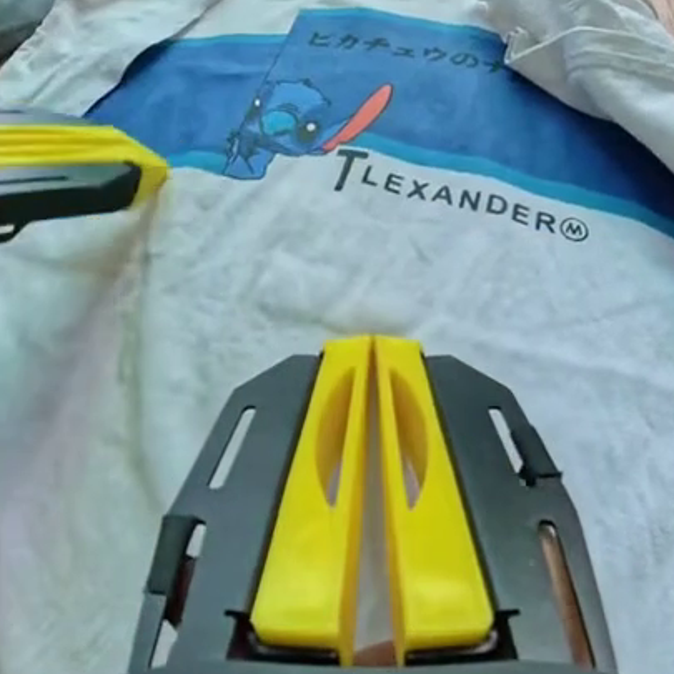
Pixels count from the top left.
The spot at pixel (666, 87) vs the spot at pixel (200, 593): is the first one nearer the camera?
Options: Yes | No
No

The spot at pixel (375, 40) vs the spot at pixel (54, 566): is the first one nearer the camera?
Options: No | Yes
No

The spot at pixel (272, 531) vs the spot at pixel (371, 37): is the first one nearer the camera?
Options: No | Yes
Yes

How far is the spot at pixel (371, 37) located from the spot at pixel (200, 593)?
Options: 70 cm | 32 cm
32 cm

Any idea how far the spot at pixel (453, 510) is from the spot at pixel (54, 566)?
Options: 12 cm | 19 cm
19 cm

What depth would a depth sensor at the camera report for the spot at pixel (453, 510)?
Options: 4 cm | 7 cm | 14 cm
7 cm

